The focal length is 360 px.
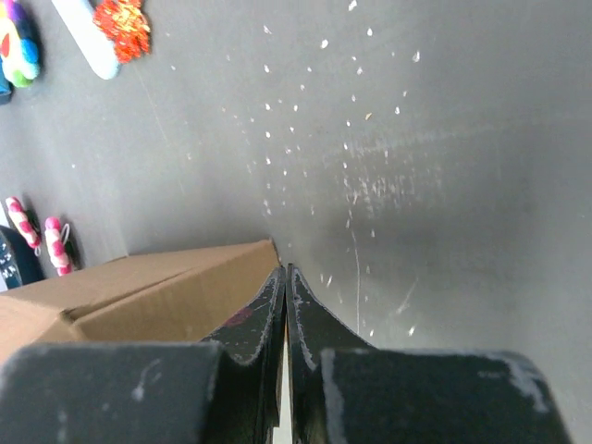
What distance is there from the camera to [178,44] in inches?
7.38

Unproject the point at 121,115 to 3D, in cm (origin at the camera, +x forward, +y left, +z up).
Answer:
(24.8, 12.0, 7.6)

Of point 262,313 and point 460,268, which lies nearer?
point 262,313

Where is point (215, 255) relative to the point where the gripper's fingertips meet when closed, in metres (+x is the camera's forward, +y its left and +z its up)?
(0.024, 0.035, 0.006)

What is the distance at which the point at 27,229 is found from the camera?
1.526 feet

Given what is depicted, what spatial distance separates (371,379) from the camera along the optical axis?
3.2 centimetres

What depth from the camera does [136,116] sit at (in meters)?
0.235

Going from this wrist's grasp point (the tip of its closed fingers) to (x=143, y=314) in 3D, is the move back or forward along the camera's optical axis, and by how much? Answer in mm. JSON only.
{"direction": "back", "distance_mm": 25}

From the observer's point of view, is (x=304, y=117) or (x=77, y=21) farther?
(x=77, y=21)

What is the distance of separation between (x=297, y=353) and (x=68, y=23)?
0.269 meters

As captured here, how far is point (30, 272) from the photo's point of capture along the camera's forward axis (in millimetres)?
526

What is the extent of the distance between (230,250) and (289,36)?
99 mm

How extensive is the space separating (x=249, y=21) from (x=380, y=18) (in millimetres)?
62

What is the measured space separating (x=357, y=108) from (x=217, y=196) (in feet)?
0.320

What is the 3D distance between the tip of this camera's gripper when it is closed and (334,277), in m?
0.022

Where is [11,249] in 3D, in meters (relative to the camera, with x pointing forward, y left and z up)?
(0.517, 0.411, -0.035)

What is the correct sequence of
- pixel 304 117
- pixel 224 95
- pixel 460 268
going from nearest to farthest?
pixel 460 268, pixel 304 117, pixel 224 95

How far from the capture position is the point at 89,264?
378 millimetres

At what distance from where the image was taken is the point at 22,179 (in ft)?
1.557

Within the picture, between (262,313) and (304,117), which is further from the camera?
(304,117)

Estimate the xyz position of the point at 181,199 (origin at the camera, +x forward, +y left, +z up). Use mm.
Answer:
(223, 70, 16)

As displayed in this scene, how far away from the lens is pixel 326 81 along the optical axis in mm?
135

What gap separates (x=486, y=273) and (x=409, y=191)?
1.41 inches

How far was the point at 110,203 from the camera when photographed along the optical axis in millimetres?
300

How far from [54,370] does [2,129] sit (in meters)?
0.594

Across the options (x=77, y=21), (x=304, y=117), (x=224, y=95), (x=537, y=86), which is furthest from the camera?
(x=77, y=21)

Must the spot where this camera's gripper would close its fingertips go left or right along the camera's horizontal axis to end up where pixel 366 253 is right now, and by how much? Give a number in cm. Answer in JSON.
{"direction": "right", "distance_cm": 3.1}
